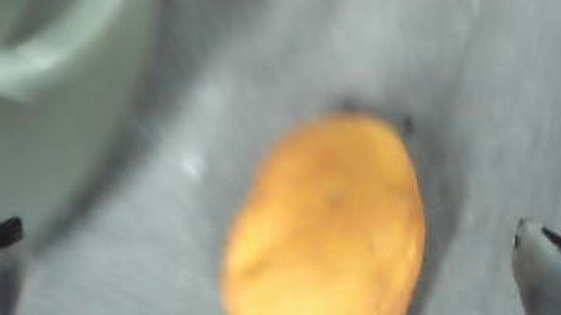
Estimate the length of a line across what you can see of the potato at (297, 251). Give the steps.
Actual size ~ 6.5 cm
Opposite edges: (230, 230), (413, 287)
Size in pixels = sqrt((413 - 230)**2 + (287 - 230)**2) = 192 px
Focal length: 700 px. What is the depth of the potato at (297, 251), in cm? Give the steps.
Depth = focal length * actual size / size in pixels = 700 * 6.5 / 192 = 23.7 cm
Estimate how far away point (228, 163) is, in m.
0.29
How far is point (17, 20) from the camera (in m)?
0.19
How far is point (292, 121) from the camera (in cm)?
28.6
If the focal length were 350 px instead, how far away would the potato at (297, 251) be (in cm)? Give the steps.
Depth = focal length * actual size / size in pixels = 350 * 6.5 / 192 = 11.8 cm
